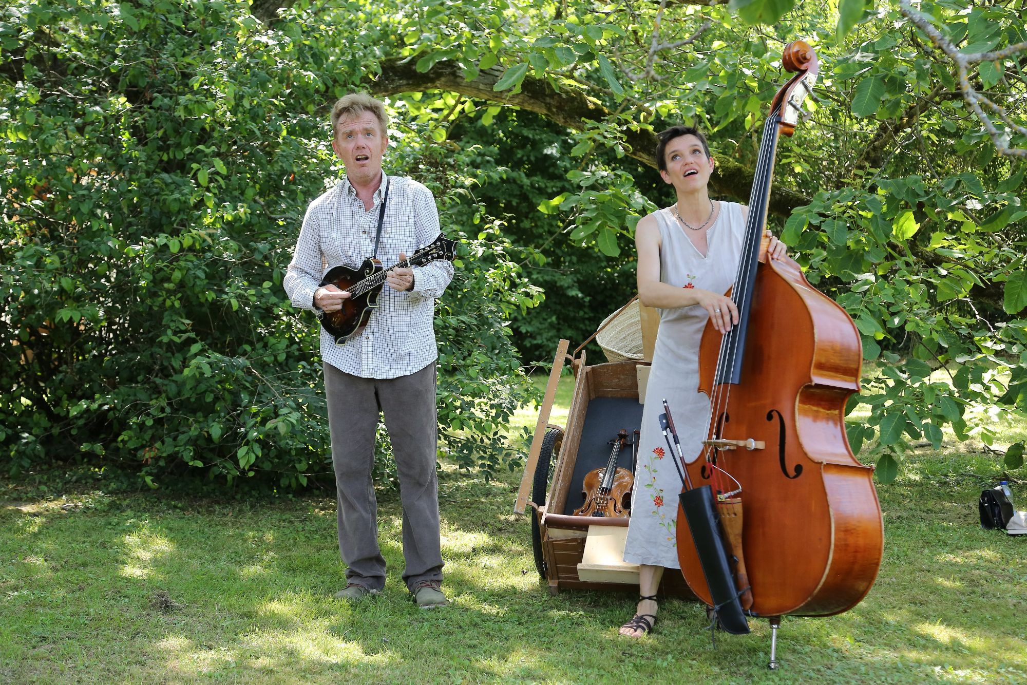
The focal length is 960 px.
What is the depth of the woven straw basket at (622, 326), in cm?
455.5
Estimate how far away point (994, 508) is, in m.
4.941
